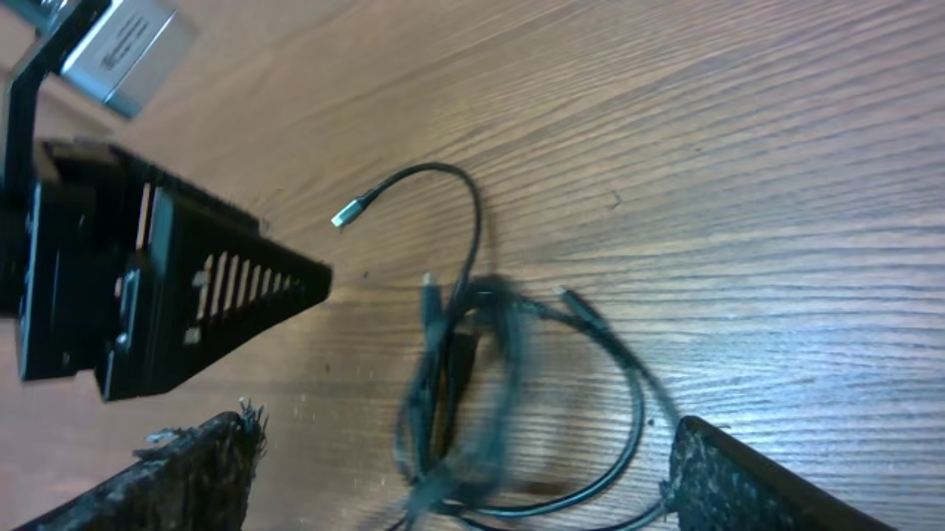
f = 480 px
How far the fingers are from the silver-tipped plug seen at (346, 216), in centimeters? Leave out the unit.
33.8
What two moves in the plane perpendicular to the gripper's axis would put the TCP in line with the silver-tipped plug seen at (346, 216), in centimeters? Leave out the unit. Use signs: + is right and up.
(-10.6, -6.2)
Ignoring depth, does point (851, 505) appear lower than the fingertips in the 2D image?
yes
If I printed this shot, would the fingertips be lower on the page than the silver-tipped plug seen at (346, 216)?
yes
